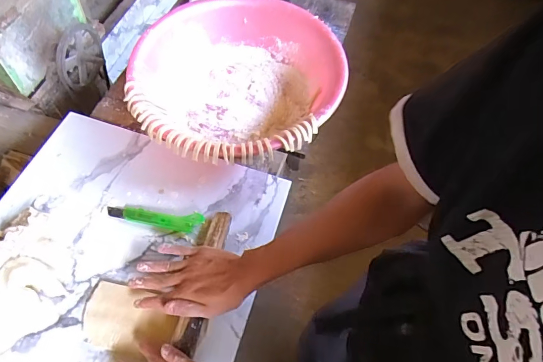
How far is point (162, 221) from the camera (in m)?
0.633
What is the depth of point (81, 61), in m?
1.071
